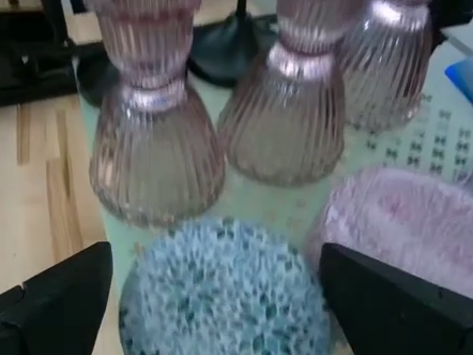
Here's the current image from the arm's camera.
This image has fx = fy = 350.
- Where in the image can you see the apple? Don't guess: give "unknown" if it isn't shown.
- unknown
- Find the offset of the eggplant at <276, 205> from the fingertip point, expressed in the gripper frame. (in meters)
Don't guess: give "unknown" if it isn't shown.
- unknown
